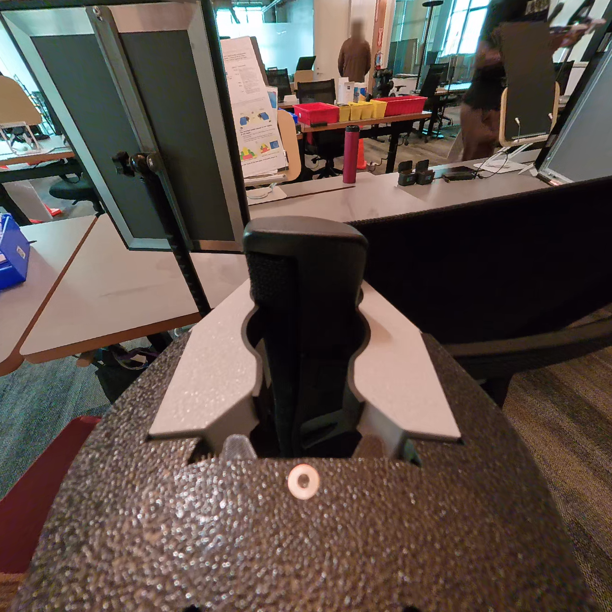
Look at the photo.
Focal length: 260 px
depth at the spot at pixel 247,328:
9.7 cm
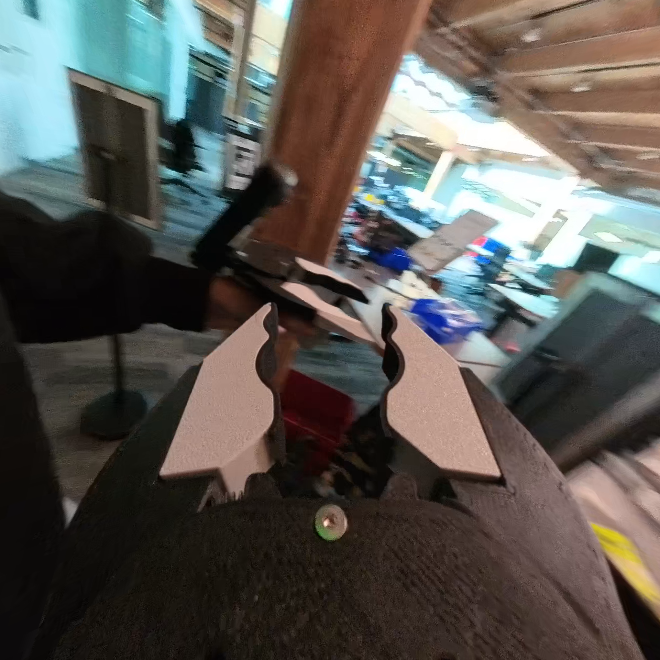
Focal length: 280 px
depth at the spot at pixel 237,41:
383.2 cm
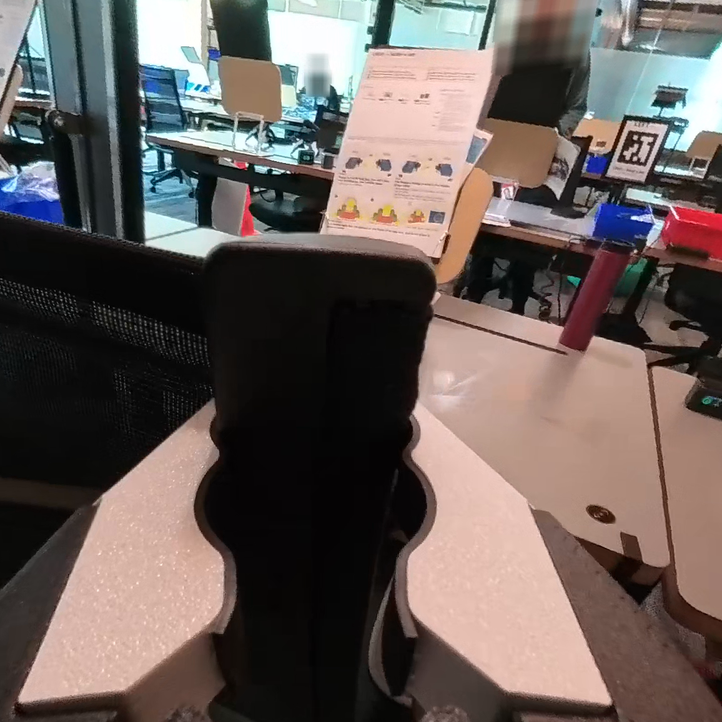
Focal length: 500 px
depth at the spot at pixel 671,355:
291.8 cm
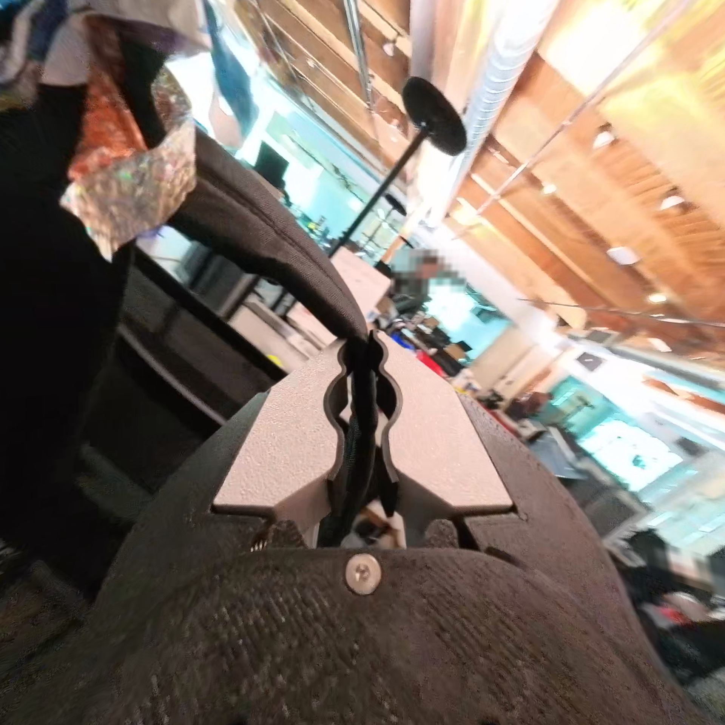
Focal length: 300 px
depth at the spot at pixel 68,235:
12.4 cm
